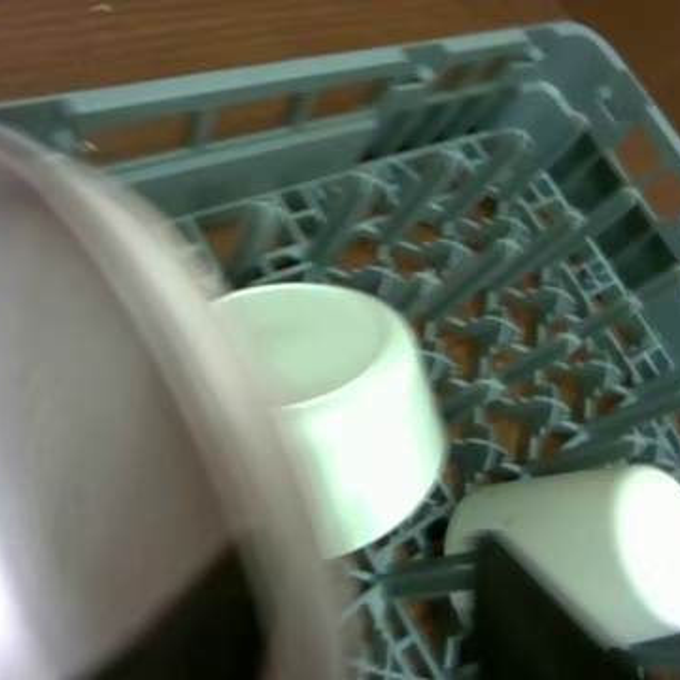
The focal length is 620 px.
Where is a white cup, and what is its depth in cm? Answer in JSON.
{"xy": [331, 342], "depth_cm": 21.1}
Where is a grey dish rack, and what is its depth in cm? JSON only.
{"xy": [526, 216], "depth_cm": 42.6}
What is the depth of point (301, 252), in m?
0.333
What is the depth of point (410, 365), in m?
0.213
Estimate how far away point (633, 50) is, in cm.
57.3
